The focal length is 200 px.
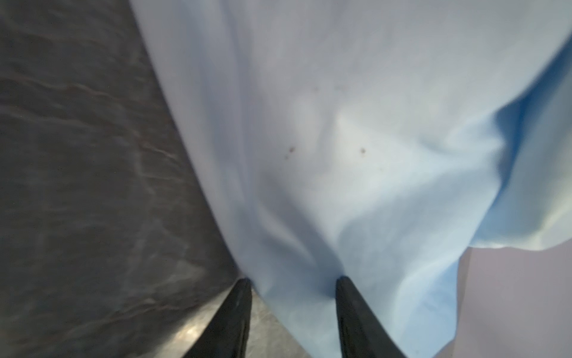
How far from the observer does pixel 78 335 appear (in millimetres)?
67

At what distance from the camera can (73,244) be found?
0.064 m

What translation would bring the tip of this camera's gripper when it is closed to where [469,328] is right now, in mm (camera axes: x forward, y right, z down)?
(486, 519, 362)

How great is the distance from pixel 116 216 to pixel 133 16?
0.065m

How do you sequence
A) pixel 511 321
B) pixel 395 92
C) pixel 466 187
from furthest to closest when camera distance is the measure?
pixel 511 321
pixel 466 187
pixel 395 92

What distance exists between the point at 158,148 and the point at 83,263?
0.138 feet

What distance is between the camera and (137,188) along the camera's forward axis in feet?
0.241

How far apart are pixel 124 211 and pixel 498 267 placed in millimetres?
887

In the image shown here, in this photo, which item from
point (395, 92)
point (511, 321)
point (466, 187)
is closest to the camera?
point (395, 92)

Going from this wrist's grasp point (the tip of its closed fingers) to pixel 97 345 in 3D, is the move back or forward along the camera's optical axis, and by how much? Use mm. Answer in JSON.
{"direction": "back", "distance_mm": 24}

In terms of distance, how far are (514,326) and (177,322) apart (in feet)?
2.803

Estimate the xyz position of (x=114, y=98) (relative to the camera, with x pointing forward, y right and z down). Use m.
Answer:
(0.067, -0.059, -0.024)

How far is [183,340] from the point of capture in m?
0.089

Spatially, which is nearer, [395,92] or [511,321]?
[395,92]

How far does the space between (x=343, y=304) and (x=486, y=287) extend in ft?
2.635

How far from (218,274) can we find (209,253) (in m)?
0.012

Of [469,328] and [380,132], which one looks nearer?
[380,132]

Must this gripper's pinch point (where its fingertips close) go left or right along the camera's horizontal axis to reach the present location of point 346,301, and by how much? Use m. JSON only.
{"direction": "right", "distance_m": 0.023}

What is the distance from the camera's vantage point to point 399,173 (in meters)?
0.069

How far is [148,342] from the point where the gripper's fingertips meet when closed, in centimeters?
5.8

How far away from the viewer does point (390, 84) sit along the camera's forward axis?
54 millimetres

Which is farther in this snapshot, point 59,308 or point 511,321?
point 511,321

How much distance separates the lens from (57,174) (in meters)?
0.061

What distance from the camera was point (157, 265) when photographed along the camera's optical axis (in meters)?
0.080

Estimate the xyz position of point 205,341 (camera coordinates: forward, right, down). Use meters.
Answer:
(0.059, -0.025, 0.046)

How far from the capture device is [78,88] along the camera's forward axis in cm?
6.2

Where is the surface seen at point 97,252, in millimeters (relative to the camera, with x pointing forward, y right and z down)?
(68, -65, 24)
